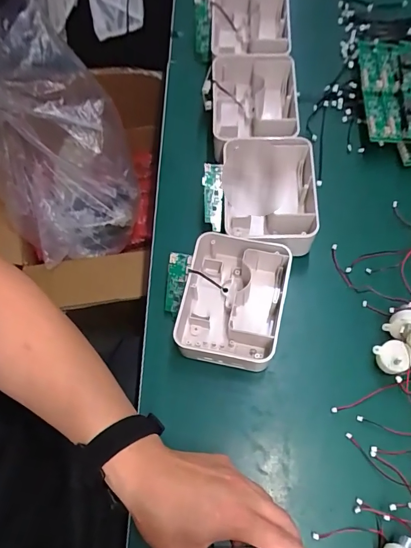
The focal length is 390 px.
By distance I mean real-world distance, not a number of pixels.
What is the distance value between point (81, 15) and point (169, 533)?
0.973 meters

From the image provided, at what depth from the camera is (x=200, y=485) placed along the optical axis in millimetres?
268

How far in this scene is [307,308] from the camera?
1.388 feet

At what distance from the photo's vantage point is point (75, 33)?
93.9 centimetres

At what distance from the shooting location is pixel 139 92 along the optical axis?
0.994 meters

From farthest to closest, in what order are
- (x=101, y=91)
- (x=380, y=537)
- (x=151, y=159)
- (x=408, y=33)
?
(x=151, y=159) > (x=101, y=91) > (x=408, y=33) > (x=380, y=537)

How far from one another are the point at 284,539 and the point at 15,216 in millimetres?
902

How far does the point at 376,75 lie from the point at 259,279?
0.303m

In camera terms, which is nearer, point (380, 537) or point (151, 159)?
point (380, 537)

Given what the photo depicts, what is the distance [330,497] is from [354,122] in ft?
1.498

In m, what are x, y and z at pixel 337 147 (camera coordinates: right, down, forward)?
(0.164, -0.146, 0.522)

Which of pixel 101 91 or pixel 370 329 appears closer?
pixel 370 329

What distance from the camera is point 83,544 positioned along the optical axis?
0.403m

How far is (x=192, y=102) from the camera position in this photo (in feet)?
1.780

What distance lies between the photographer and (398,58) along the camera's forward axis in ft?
1.767

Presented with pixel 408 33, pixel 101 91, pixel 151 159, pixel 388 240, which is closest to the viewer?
pixel 388 240

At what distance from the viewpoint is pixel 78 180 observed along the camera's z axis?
0.893 meters

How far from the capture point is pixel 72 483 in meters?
0.405

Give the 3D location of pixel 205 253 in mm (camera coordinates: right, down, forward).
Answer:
(1, -15, 436)

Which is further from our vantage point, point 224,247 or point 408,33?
point 408,33

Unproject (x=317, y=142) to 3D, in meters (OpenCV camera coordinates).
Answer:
(0.141, -0.154, 0.530)

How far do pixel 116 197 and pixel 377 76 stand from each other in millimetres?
558

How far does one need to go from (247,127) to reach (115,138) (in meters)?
0.466
